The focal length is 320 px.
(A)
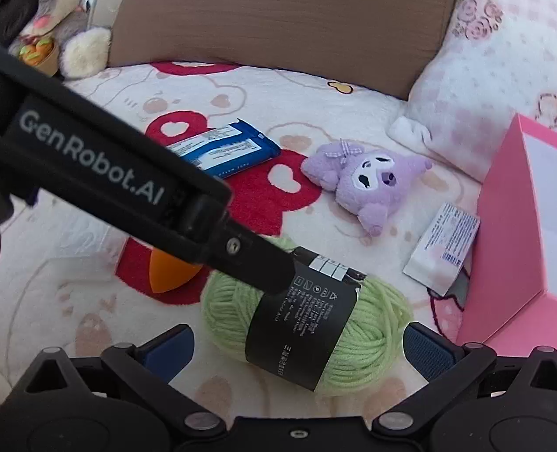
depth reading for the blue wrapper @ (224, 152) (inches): 11.6
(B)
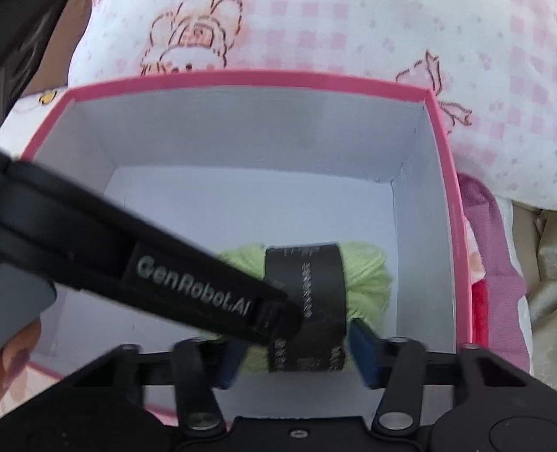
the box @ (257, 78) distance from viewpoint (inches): 7.5
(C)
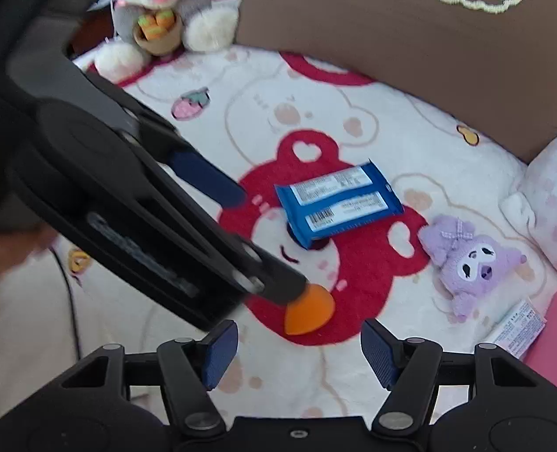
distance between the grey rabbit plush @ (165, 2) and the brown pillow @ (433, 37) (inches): 15.8
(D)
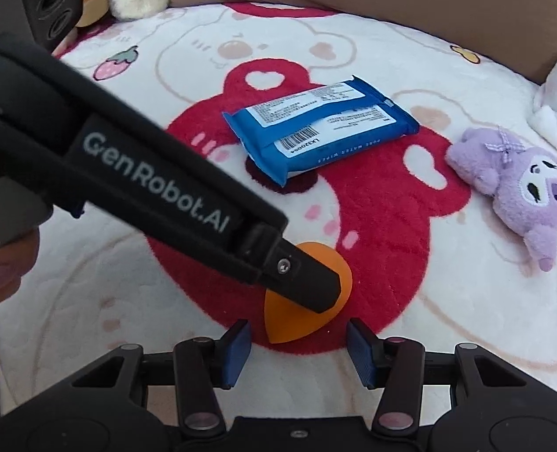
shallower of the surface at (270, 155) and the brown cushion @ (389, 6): surface at (270, 155)
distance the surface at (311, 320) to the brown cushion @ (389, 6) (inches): 13.6
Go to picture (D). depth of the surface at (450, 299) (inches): 5.9
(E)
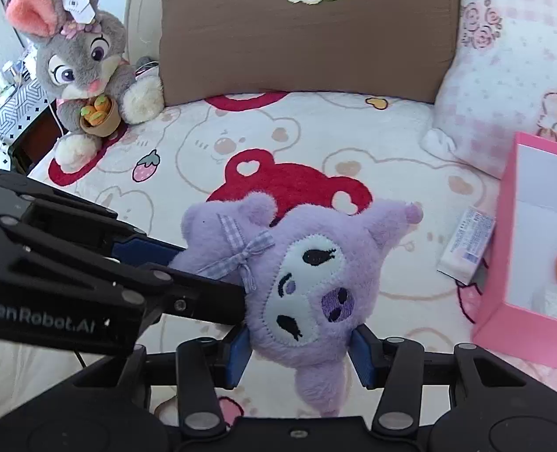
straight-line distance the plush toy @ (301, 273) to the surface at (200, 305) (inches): 1.5
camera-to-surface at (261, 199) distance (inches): 5.3
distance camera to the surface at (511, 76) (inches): 11.1
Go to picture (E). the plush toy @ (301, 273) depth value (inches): 4.5
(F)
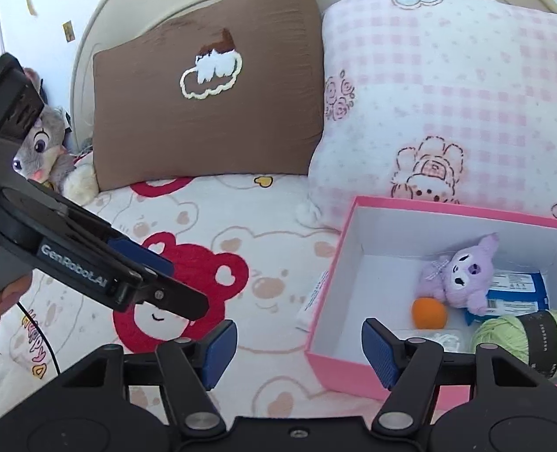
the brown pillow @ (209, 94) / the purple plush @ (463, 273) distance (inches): 18.0
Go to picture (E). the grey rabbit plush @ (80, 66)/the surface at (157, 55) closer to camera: grey rabbit plush @ (80, 66)
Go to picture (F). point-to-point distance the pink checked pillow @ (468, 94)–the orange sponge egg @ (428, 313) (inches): 10.5
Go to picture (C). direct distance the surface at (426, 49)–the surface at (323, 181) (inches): 8.7
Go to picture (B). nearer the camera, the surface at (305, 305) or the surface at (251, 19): surface at (305, 305)
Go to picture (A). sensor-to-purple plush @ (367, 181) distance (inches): 10.0
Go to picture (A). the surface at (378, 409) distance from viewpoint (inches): 6.6
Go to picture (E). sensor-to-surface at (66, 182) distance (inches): 23.1
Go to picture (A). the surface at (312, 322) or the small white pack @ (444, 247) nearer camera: surface at (312, 322)
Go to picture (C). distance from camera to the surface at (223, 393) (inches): 10.2
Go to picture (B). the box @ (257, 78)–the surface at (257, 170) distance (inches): 3.6
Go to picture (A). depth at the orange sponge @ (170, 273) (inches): 8.3
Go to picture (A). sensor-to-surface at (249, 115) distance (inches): 14.3
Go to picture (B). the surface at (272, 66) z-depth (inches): 9.4
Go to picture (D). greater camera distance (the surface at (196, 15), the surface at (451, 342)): surface at (196, 15)
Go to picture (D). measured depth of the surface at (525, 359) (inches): 4.9
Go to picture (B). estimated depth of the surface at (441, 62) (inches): 8.2
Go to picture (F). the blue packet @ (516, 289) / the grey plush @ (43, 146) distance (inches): 34.1
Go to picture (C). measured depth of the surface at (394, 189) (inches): 13.6
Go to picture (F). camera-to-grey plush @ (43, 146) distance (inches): 22.4
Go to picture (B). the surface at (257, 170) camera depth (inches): 10.5
